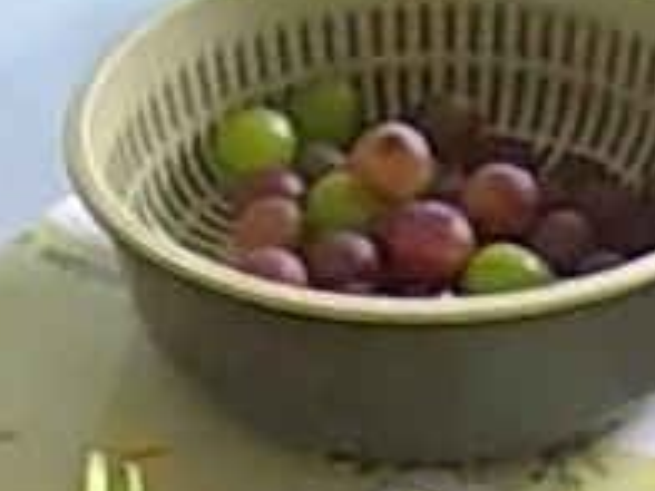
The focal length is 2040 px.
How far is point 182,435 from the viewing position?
632mm

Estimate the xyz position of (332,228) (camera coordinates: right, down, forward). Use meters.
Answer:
(0.002, -0.006, 0.679)

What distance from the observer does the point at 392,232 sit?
0.670 meters

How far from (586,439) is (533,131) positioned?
0.136 metres

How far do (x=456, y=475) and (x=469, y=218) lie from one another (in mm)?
91

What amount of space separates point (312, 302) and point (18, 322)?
130 millimetres

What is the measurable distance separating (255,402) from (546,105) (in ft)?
0.538

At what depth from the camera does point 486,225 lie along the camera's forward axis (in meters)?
0.664

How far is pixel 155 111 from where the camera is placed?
2.295 feet

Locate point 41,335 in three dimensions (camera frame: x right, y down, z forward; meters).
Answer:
(-0.095, 0.030, 0.681)

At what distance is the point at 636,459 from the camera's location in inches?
24.18

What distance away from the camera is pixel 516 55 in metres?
0.723

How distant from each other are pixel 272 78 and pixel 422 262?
118mm

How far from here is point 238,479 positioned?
2.025 ft

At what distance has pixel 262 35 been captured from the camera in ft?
2.405

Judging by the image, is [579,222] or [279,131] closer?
[579,222]

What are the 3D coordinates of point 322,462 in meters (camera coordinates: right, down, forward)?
(-0.001, 0.066, 0.630)

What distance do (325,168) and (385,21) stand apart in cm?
7.7

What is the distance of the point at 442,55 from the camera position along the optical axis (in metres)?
0.737
